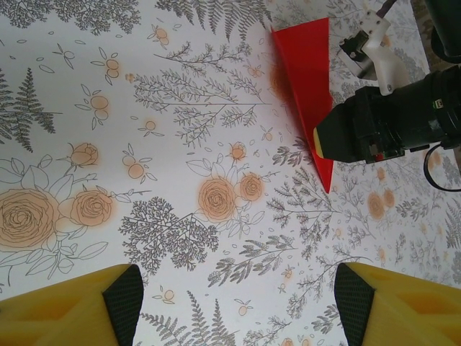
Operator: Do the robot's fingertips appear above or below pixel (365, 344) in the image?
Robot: In the image, the robot's fingertips are above pixel (365, 344).
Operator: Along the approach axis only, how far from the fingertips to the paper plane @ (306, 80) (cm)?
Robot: Close to 28.9 cm.
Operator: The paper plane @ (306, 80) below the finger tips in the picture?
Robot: No.
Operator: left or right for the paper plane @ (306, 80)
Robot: Right for the paper plane @ (306, 80).
